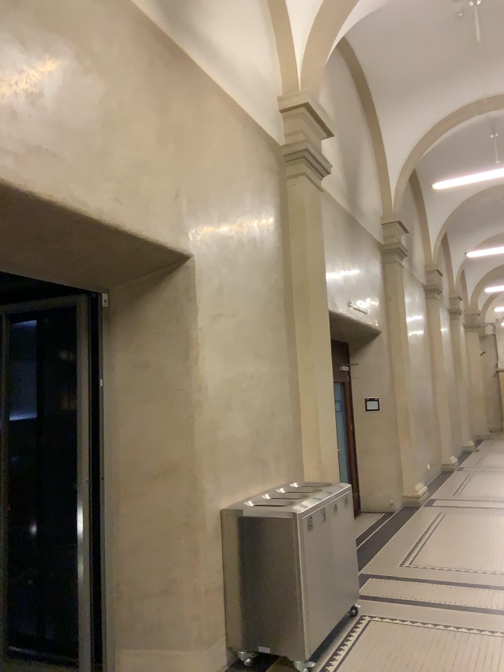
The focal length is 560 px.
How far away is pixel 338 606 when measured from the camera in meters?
4.29

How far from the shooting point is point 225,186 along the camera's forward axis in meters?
4.44

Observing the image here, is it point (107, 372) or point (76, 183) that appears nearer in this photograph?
point (76, 183)

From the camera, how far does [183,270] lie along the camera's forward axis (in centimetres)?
377

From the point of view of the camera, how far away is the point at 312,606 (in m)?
3.64

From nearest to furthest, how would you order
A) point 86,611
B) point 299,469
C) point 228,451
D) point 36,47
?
point 36,47 < point 86,611 < point 228,451 < point 299,469

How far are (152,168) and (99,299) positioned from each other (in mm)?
978

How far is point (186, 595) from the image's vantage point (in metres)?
3.53

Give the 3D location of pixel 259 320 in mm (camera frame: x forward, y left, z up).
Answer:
(4789, -77, 73)

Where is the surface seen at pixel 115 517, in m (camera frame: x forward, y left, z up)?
(3.67, 0.89, -1.24)

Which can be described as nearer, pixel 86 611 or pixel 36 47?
pixel 36 47

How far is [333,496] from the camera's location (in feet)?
14.2

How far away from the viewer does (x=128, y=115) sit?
3.34 m

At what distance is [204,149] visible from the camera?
4.16 m

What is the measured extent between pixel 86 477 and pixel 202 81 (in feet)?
9.84

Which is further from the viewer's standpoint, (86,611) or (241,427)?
(241,427)

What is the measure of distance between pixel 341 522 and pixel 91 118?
3.44 m

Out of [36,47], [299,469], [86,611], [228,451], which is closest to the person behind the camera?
[36,47]

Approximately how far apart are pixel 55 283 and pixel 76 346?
1.75ft

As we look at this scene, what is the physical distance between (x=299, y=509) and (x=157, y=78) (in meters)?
2.99

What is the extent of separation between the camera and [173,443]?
3662mm

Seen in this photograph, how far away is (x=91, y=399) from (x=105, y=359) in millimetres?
279

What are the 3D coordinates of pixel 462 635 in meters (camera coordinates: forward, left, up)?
(3.95, -1.49, -2.17)
